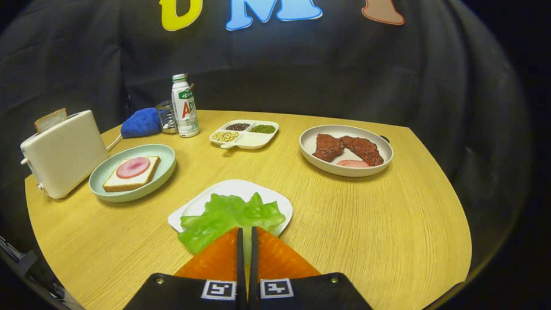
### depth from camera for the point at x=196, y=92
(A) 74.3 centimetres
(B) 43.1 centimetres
(A) 74.3 centimetres

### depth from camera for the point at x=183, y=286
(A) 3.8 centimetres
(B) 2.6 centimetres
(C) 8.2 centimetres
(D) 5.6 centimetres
(D) 5.6 centimetres

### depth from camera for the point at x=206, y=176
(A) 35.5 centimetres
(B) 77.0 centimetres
(A) 35.5 centimetres

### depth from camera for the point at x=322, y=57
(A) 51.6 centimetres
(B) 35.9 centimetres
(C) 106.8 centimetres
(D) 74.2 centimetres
(A) 51.6 centimetres

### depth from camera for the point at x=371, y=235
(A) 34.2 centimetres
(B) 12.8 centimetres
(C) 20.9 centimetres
(C) 20.9 centimetres

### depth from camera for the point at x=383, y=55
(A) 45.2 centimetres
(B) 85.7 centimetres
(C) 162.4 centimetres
(A) 45.2 centimetres

